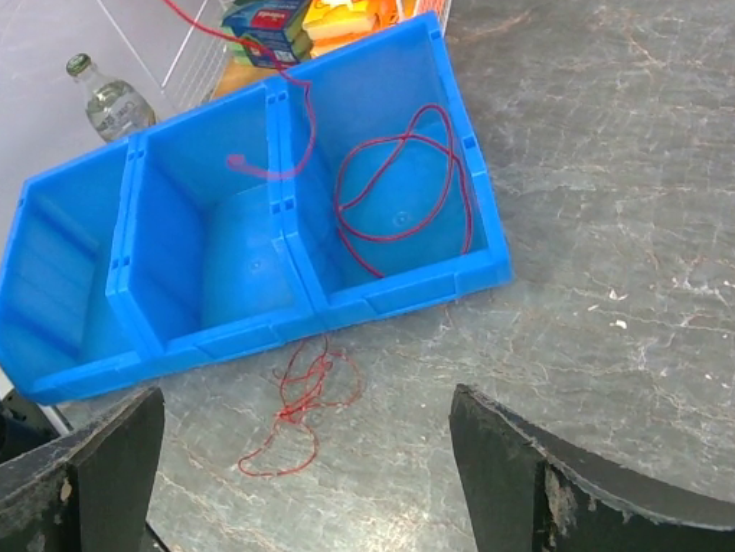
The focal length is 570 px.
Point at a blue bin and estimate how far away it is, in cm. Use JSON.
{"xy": [371, 84], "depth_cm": 52.7}
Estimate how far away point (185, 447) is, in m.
0.501
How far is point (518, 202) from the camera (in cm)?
49.1
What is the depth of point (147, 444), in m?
0.136
